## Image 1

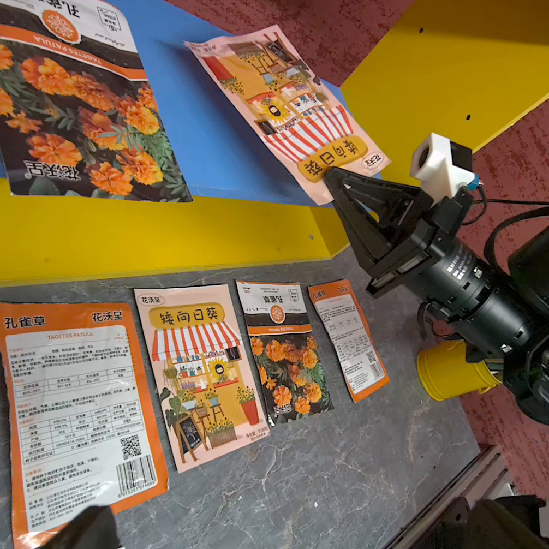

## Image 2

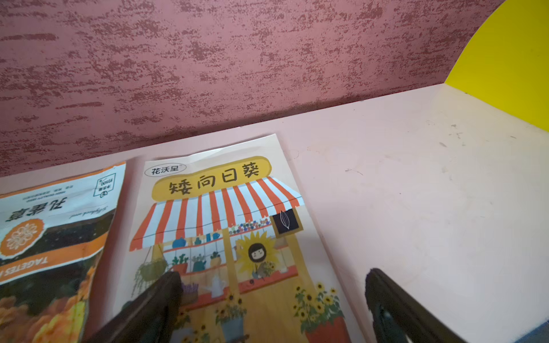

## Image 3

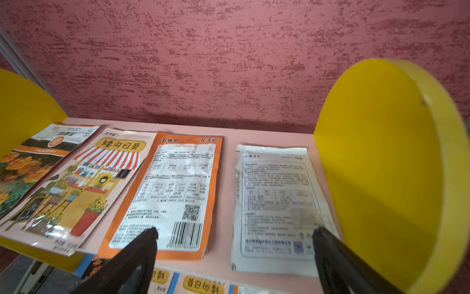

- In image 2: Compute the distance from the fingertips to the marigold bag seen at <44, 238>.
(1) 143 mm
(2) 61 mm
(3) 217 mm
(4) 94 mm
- (1) 143 mm
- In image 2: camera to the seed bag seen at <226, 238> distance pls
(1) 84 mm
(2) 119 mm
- (2) 119 mm
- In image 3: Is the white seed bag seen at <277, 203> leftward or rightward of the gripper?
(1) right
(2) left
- (1) right
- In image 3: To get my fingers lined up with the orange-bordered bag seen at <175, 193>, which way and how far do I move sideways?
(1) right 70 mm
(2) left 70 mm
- (2) left 70 mm
